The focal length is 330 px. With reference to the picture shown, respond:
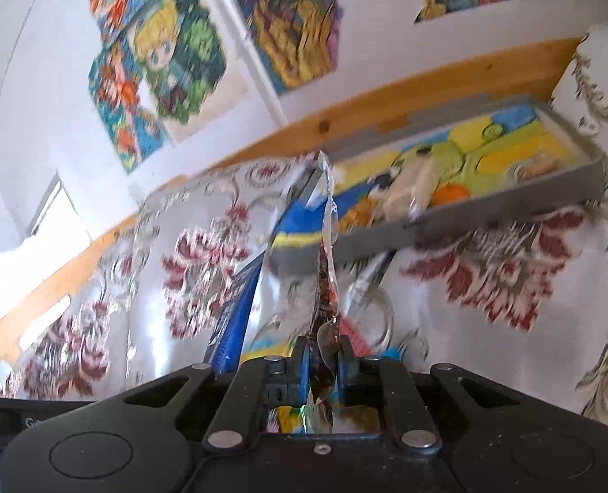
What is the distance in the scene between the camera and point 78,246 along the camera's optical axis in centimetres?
123.5

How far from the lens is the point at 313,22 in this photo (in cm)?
49.5

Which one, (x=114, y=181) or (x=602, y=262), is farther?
(x=114, y=181)

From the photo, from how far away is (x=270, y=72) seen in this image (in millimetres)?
574

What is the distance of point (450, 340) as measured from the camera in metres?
0.220

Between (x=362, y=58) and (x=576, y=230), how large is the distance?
0.456 metres

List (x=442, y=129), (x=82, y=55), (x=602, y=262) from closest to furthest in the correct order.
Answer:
1. (x=602, y=262)
2. (x=442, y=129)
3. (x=82, y=55)

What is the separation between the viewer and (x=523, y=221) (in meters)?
0.229

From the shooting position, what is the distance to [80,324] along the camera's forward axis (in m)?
0.403

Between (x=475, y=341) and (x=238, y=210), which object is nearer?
(x=475, y=341)

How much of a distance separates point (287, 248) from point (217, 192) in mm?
200

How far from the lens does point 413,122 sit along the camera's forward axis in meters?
0.466

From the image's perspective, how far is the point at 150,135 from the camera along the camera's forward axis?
766 millimetres

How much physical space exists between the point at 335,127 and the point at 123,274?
1.384 ft

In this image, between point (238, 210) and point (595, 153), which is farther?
point (238, 210)

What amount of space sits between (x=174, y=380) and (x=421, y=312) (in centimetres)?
20.9

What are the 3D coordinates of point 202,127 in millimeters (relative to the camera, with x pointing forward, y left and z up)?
(697, 233, 273)

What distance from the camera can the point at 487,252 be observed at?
23.5cm

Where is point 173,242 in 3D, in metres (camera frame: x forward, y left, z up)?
(0.460, 0.193, 0.007)

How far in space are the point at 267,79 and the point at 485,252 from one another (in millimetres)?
527

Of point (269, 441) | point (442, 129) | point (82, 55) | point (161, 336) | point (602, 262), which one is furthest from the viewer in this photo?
point (82, 55)

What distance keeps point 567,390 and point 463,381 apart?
150 millimetres

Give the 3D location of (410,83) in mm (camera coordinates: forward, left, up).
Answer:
(435, -156, 248)
